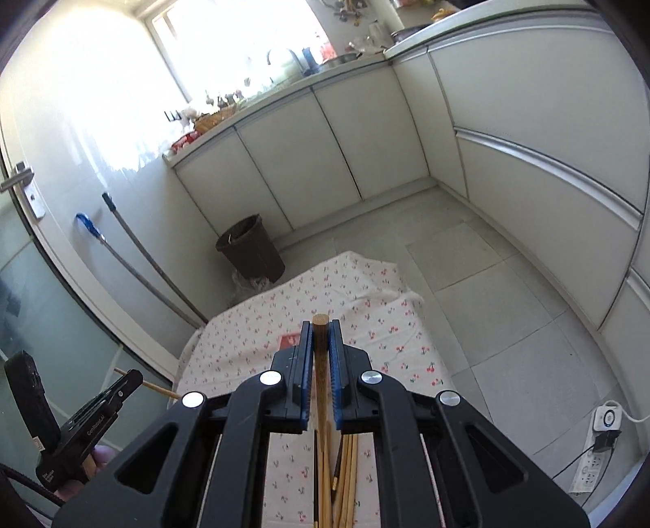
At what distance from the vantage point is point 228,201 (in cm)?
120.7

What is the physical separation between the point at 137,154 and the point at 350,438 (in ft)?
4.136

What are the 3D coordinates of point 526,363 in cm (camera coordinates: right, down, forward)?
(50.6, 24.5, 43.9)

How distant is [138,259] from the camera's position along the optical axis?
2.329 ft

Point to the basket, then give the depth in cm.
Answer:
(289, 339), 38.0 cm

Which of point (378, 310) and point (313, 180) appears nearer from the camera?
point (378, 310)

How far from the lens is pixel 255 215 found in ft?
3.905

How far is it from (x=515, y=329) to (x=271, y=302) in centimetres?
67.2

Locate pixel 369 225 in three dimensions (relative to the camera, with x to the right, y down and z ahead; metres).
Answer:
(0.221, -0.190, 1.235)

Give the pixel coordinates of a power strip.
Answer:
(591, 469)

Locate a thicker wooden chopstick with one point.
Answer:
(320, 365)

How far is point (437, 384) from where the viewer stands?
31.1cm

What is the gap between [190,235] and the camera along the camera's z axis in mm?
1072

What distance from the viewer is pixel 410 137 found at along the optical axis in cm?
108.0

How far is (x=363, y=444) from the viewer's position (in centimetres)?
28.7

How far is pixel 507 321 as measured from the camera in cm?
55.3

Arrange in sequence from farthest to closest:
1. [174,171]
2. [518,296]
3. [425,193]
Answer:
[425,193] > [174,171] > [518,296]

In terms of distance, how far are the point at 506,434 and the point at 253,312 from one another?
701 millimetres

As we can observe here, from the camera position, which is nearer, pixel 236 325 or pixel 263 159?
pixel 236 325

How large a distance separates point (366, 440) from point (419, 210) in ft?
3.550
